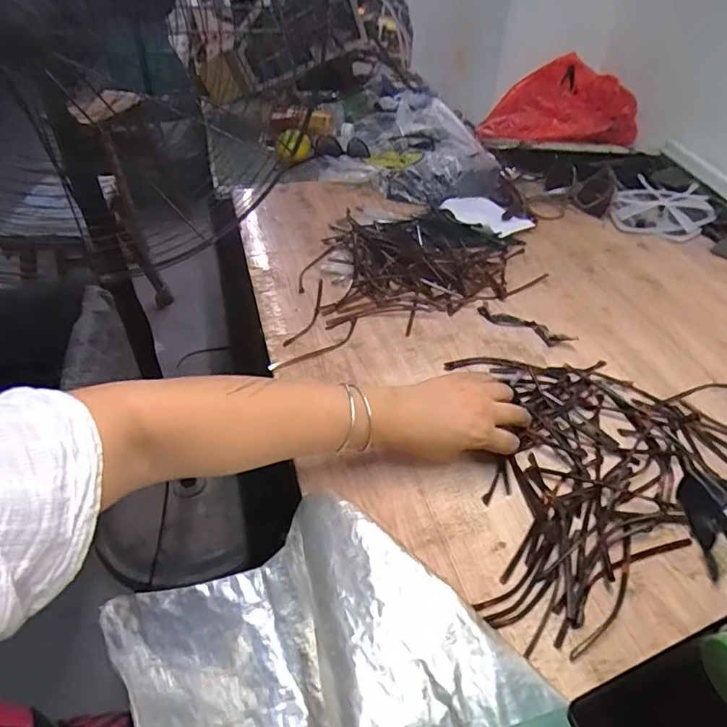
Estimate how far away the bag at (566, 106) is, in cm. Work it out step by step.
Edge pixels: (476, 126), (637, 133)
Physical size ≈ 31.1 cm
Size in the image = √((637 − 476)² + (133 − 126)²) = 161 px
Focal length ≈ 530 px
Depth = focal length × physical size / size in the image = 530 × 31.1 / 161 = 102.4 cm
